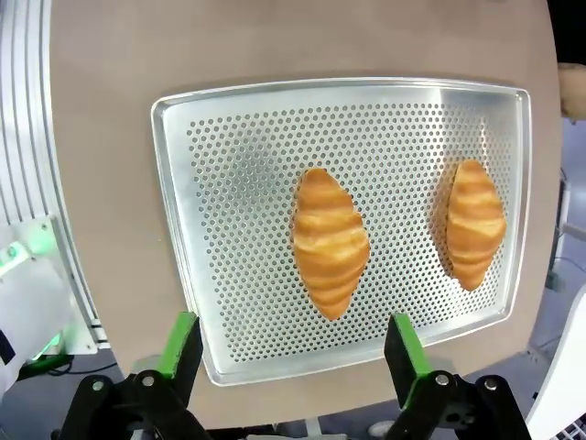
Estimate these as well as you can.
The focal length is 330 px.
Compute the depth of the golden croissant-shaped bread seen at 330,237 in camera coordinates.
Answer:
about 0.275 m
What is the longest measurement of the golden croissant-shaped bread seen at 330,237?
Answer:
about 0.127 m
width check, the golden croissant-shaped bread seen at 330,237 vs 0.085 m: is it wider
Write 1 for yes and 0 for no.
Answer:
0
